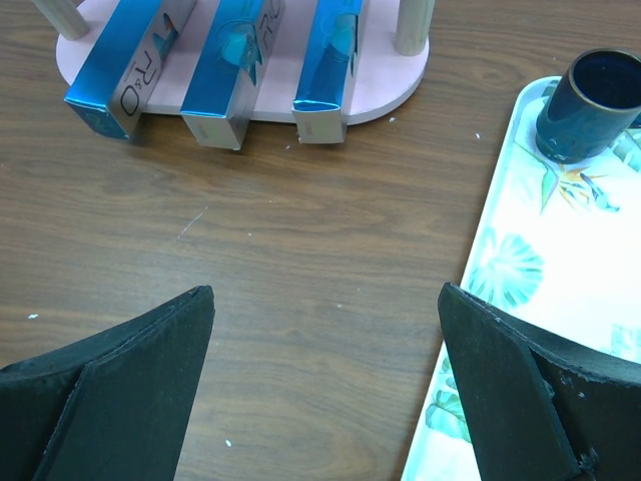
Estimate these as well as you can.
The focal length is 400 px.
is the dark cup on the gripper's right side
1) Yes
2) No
1
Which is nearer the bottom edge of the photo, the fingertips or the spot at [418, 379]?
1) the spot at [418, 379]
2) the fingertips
1
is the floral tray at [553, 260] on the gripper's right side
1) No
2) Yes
2
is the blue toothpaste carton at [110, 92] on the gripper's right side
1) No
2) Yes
1
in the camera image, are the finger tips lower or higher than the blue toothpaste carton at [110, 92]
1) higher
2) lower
2
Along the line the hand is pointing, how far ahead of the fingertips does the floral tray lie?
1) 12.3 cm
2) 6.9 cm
1
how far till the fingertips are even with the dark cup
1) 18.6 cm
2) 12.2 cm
1
